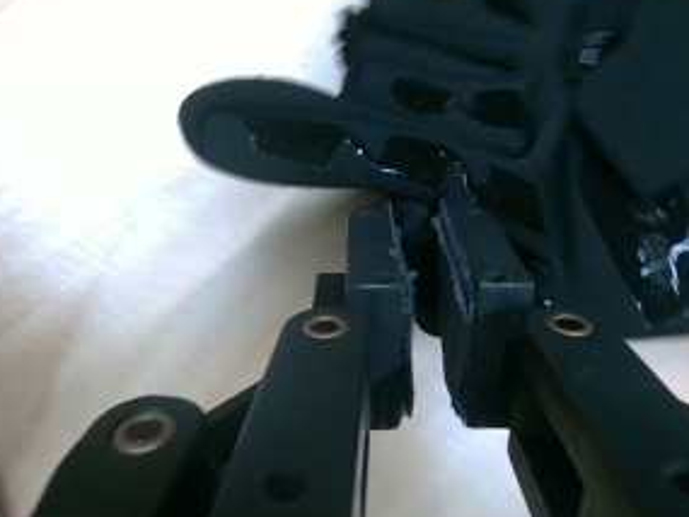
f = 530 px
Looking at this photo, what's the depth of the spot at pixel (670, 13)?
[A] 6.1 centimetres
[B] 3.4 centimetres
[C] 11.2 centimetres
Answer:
C
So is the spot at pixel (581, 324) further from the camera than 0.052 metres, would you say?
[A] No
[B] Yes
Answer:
B
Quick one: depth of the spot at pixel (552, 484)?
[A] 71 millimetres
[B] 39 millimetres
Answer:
A
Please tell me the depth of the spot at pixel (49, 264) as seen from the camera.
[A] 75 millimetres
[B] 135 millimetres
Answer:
B
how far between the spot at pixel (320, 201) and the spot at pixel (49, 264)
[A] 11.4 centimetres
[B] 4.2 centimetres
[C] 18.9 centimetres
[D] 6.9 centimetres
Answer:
D
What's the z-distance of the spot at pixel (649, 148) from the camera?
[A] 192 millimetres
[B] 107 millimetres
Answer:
B
